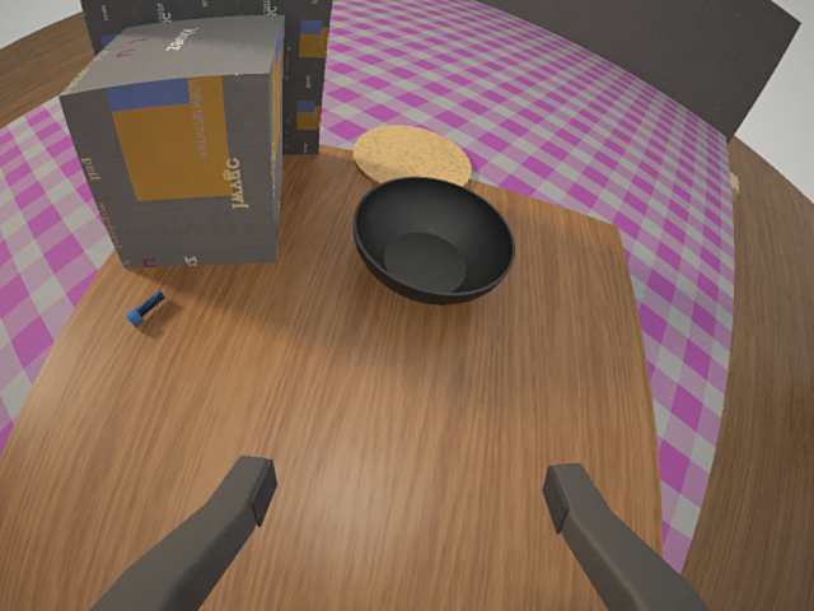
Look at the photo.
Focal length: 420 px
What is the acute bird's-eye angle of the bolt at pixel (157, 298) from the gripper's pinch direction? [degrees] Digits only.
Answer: 57
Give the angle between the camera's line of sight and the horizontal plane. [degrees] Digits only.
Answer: 53
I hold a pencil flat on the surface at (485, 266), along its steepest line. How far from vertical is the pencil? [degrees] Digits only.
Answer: 44
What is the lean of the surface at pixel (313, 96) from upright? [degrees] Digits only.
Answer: 10
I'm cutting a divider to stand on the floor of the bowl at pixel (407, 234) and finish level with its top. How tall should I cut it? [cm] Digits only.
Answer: 2.8
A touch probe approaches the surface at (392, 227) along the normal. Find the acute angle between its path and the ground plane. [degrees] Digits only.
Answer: 50
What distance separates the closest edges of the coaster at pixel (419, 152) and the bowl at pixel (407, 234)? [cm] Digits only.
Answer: 2.2
